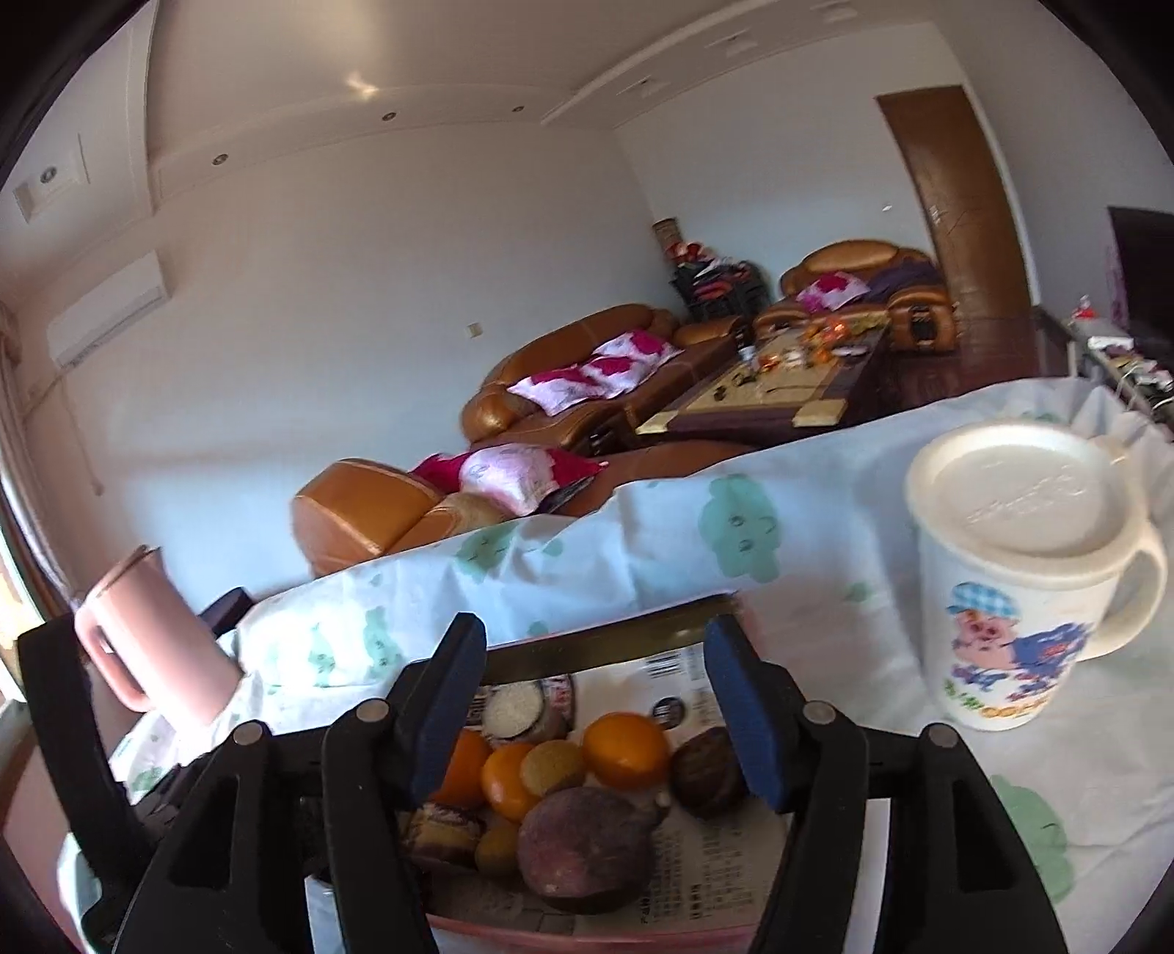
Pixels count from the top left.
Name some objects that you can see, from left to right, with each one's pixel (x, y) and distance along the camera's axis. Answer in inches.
brown leather sofa: [355, 511]; 47.0 in
orange fruit: [461, 787]; 6.8 in
brown leather sofa: [494, 416]; 98.5 in
small brown fruit: [496, 852]; 5.5 in
orange fruit: [502, 786]; 6.5 in
pink floral pillow: [523, 480]; 54.5 in
small brown fruit: [552, 766]; 6.1 in
pink floral pillow: [555, 391]; 94.4 in
pink floral pillow: [618, 375]; 102.4 in
orange fruit: [623, 750]; 6.2 in
pink floral pillow: [639, 345]; 115.8 in
dark brown round fruit: [706, 778]; 5.3 in
wooden coffee table: [783, 405]; 53.1 in
pink floral pillow: [831, 291]; 104.9 in
brown leather sofa: [921, 318]; 84.6 in

